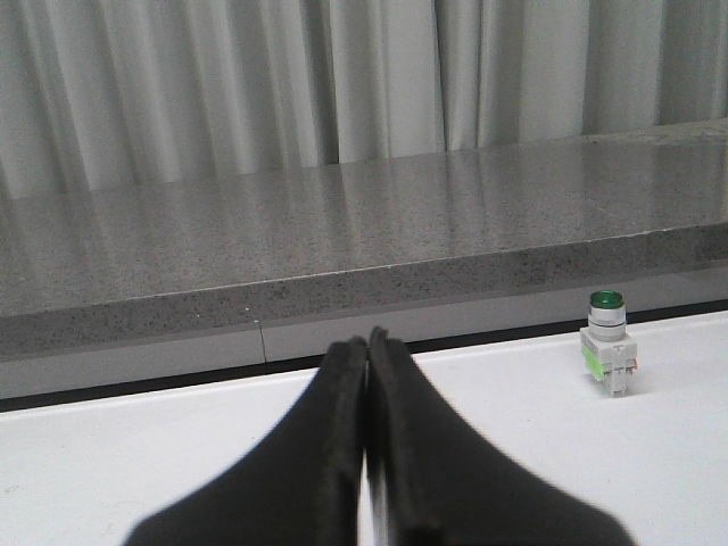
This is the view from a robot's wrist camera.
For this image, determine the depth of pixel x=522, y=316. I need it in centimetres.
=> around 55.9 centimetres
How far does the camera sit from pixel x=378, y=44, in centimetres?
=> around 106.2 centimetres
I need to know which of pixel x=137, y=361 and pixel x=531, y=41 is farther from the camera.
=> pixel x=531, y=41
How much further away from here is pixel x=141, y=24 than pixel x=240, y=352, in centimetres?
=> around 46.9 centimetres
